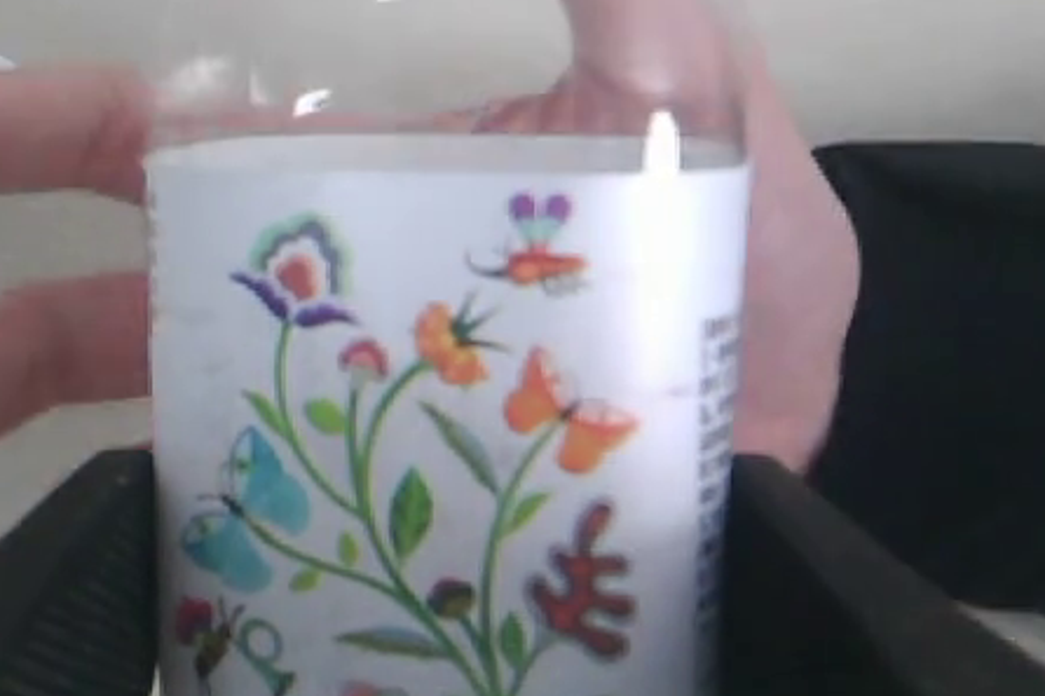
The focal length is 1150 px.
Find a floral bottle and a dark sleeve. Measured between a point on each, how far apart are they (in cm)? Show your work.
Floral bottle: at (451, 169), depth ≈ 9.4 cm
Dark sleeve: at (1008, 425), depth ≈ 18.5 cm
Difference across the image ≈ 9.7 cm
Depth difference = 18.5 − 9.4 = 9.1 cm
Distance = √(difference across the image² + depth difference²) = √(9.7² + 9.1²) = 13.3 cm
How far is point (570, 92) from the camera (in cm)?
9.8
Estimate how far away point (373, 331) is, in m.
0.095
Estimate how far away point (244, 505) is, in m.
0.099
